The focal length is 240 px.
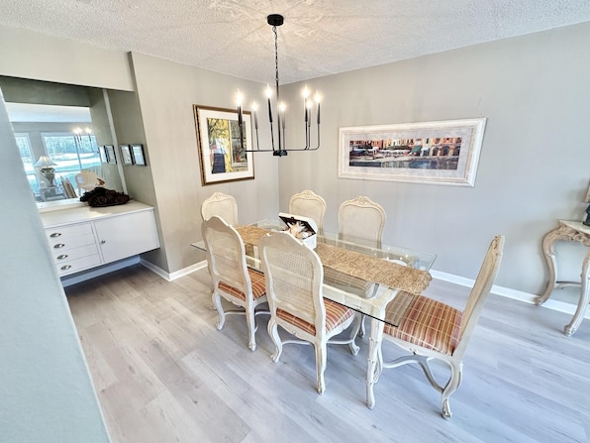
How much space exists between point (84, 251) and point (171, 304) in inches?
39.9

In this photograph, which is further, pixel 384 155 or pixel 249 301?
pixel 384 155

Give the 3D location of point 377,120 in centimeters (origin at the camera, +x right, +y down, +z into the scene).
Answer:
(100, -123, 296)

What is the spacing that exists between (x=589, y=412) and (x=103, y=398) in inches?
118

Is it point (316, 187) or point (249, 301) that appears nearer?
point (249, 301)

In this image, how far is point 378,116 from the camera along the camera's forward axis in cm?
295

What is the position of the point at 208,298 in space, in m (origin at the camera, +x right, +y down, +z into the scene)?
(-0.94, 0.84, 2.61)

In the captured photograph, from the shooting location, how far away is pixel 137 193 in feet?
9.81

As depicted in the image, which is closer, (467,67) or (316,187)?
(467,67)

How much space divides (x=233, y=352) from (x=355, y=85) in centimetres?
319

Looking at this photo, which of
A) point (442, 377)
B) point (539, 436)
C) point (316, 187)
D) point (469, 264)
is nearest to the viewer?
point (539, 436)

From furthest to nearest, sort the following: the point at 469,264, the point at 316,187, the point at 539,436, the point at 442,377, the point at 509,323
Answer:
the point at 316,187 → the point at 469,264 → the point at 509,323 → the point at 442,377 → the point at 539,436

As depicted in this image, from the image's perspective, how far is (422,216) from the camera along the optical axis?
2887 mm

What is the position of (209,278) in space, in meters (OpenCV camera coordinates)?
(-1.07, 0.72, 3.00)

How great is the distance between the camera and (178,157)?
9.23ft

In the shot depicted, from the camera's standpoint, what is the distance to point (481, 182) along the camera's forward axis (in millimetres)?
2495

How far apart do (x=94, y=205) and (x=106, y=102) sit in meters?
1.23

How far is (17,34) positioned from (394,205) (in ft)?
12.6

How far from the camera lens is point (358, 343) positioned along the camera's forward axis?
6.66 feet

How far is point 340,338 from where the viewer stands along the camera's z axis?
2075 mm

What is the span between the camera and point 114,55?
2.35m

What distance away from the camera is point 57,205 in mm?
2742

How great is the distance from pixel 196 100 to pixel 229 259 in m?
2.12
